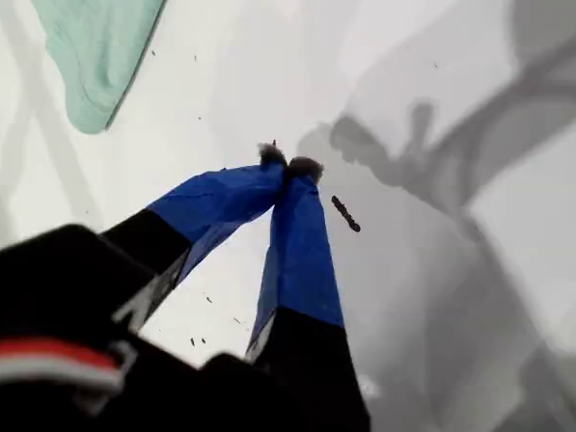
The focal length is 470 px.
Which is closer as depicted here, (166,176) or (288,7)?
(288,7)

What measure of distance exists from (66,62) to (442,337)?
0.321m

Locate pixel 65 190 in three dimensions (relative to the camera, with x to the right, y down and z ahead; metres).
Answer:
(-0.190, -0.022, 0.402)

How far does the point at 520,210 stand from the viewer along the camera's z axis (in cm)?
15.5

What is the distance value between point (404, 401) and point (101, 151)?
26.1 centimetres

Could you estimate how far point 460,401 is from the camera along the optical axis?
177 millimetres

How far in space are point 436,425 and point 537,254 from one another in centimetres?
7.9

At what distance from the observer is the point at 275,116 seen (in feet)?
0.713

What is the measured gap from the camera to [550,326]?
0.153m

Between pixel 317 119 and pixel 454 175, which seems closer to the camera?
pixel 454 175

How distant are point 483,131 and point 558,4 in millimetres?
41

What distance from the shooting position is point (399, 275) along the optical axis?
0.186 metres

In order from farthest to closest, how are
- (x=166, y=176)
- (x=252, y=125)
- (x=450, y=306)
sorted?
(x=166, y=176) → (x=252, y=125) → (x=450, y=306)

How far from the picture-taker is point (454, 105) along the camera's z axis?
0.163 metres

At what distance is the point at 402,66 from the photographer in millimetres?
174

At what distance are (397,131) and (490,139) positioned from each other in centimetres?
3.4

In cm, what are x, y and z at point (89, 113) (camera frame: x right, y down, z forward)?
(-13.7, -7.1, 32.6)

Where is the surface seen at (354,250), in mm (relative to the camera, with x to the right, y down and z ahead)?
(28, 14, 199)

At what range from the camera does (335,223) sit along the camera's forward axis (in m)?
0.203

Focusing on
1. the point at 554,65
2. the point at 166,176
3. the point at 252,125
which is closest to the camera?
the point at 554,65

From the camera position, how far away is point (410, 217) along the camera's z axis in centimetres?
18.0

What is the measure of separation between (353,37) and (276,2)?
0.045 m

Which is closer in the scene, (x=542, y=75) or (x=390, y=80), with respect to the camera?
(x=542, y=75)
